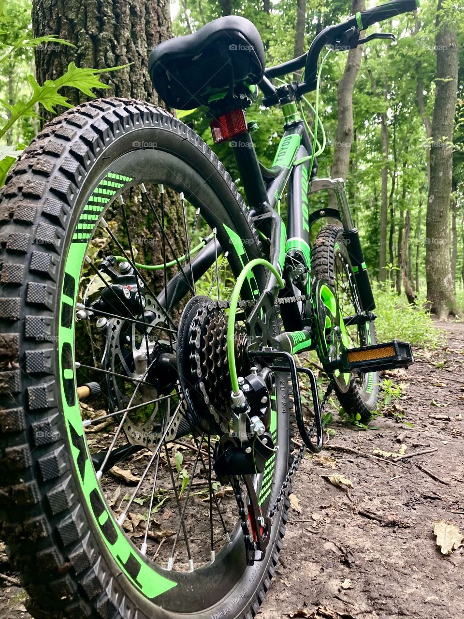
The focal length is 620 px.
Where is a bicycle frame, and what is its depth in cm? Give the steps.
Location: (296, 218)
Edge pixels: (283, 105), (317, 346)
Span in the image = √((317 - 283)² + (346 - 105)²) = 243 px
Actual span ≈ 44.1 cm
Distance from the camera = focal length × actual span / span in the image = 620 × 44.1 / 243 = 112.5 cm
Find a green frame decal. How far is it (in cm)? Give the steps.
Location: (73, 417)
Edge pixels: (98, 184), (141, 593)
Span in the image = √((141 - 98)² + (593 - 184)²) = 411 px
Actual span ≈ 41.4 cm
Distance from the camera = focal length × actual span / span in the image = 620 × 41.4 / 411 = 62.5 cm
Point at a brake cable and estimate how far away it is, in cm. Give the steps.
Location: (315, 123)
Edge pixels: (308, 174), (329, 50)
Span in the image = √((329 - 308)² + (174 - 50)²) = 126 px
Actual span ≈ 25.2 cm
Distance from the camera = focal length × actual span / span in the image = 620 × 25.2 / 126 = 124.0 cm
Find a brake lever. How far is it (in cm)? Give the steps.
Location: (378, 36)
Edge pixels: (357, 41), (394, 35)
Span in the image = √((394 - 357)² + (41 - 35)²) = 37 px
Actual span ≈ 7.3 cm
Distance from the camera = focal length × actual span / span in the image = 620 × 7.3 / 37 = 122.3 cm
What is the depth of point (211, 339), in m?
0.788
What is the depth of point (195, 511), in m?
0.964
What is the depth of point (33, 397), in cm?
58.5
